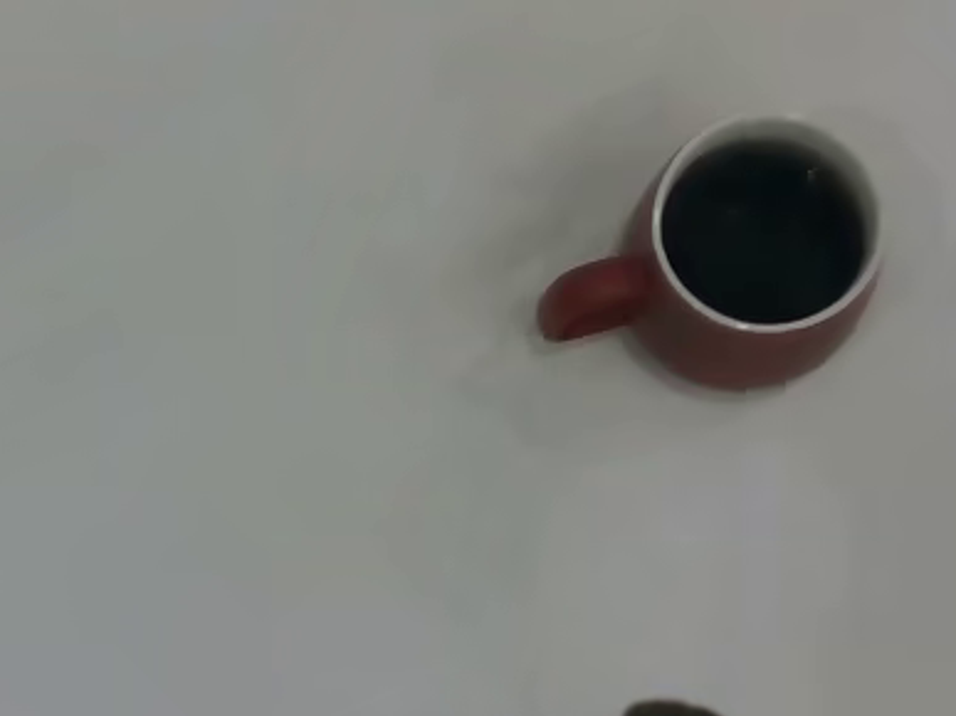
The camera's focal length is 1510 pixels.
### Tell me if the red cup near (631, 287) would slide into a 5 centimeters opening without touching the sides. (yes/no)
no

